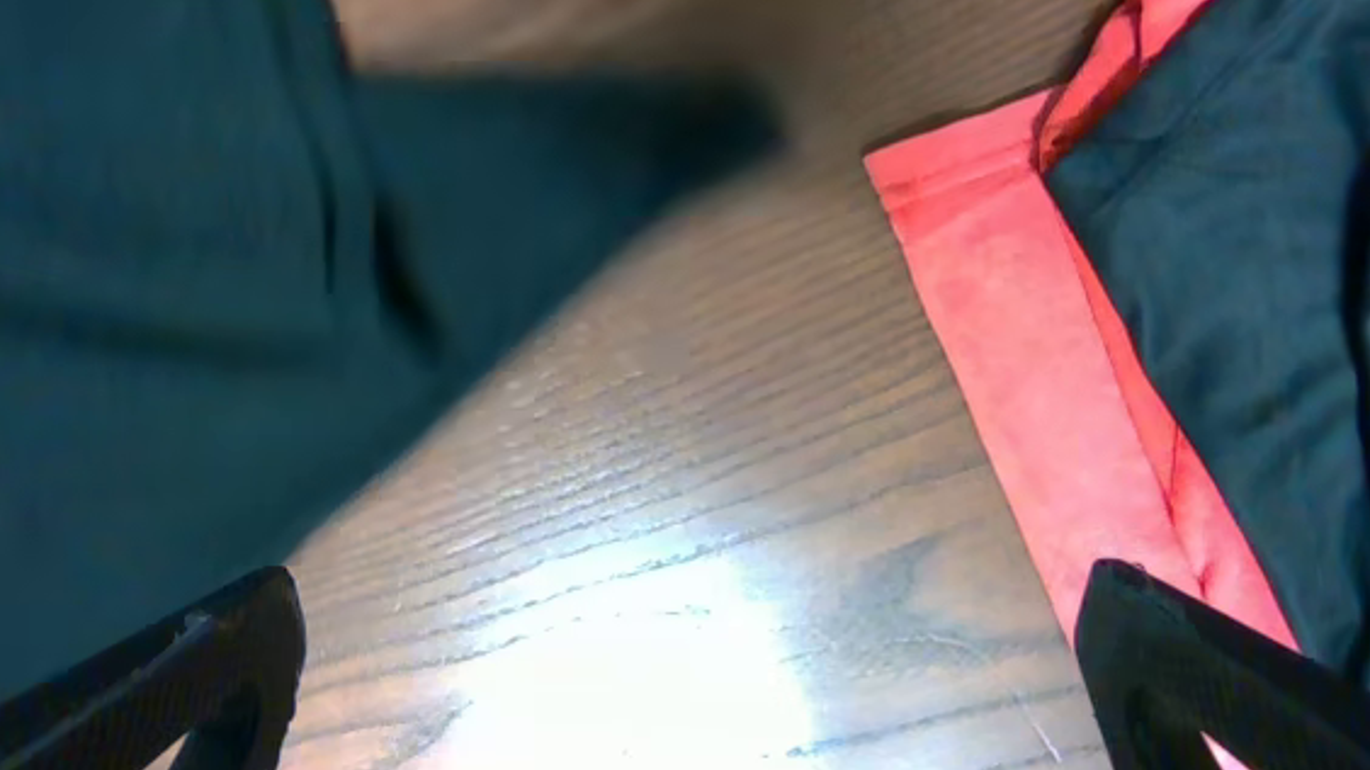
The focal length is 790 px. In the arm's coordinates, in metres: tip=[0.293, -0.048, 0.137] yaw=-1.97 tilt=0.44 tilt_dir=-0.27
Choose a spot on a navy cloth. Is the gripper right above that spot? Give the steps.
Navy cloth: pixel (248, 241)
Where the gripper would land: (715, 458)
Offset right in the image: about -0.150 m
Offset up in the image: about 0.068 m
Image right, in the arm's axes = (cos(yaw), sin(yaw)) = (cos(-1.97), sin(-1.97)) = (-0.389, -0.921)
Image up, in the arm's axes = (-sin(yaw), cos(yaw)) = (0.921, -0.389)
Move = offset right * image right + offset up * image up = -0.150 * (-0.389, -0.921) + 0.068 * (0.921, -0.389) = (0.121, 0.112) m
Goal = tip + move = (0.293, -0.048) + (0.121, 0.112) = (0.414, 0.064) m
Length of the move = sqrt(0.121^2 + 0.112^2) = 0.165 m
Lined up (within 0.02 m)? 0.165 >= 0.02, so no
